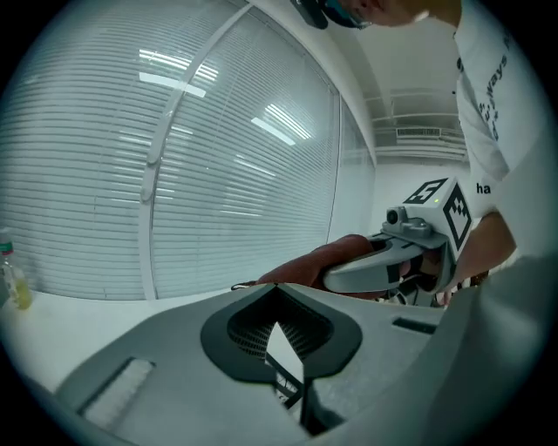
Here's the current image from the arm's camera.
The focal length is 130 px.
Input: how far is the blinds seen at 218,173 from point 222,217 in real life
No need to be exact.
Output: 154 mm
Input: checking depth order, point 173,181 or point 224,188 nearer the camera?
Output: Point 173,181
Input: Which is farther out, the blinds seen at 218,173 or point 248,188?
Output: Point 248,188
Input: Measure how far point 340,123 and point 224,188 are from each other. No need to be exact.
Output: 1151 mm
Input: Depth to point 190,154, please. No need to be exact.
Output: 342 mm
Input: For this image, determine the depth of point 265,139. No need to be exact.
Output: 509 mm
